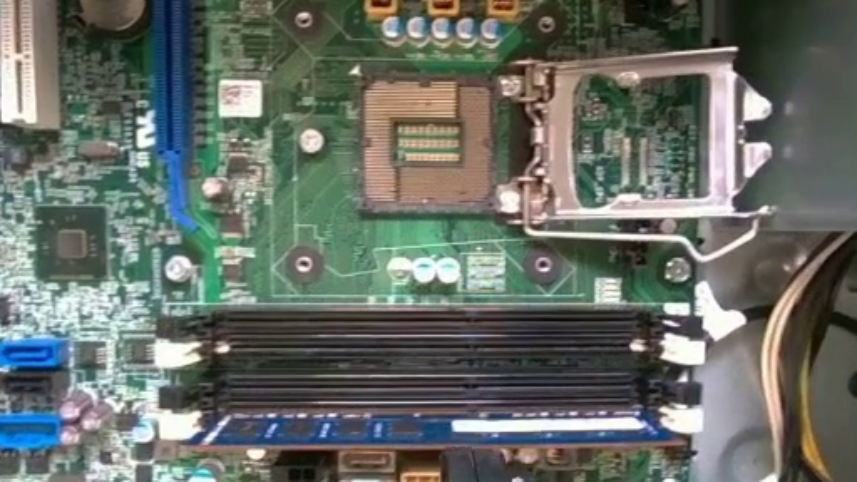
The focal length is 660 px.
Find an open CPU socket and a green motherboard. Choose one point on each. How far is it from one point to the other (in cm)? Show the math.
Open CPU socket: pixel (425, 143), depth ≈ 20.5 cm
Green motherboard: pixel (308, 260), depth ≈ 20.6 cm
Gap across the image ≈ 5.1 cm
Depth gap = 20.6 - 20.5 = 0.1 cm
Total distance = √(gap across the image² + depth gap²) = √(5.1² + 0.1²) = 5.1 cm
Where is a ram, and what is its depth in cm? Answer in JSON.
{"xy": [425, 429], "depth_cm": 18.9}
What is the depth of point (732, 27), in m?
0.20
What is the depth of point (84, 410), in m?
0.20
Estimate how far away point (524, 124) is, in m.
0.20
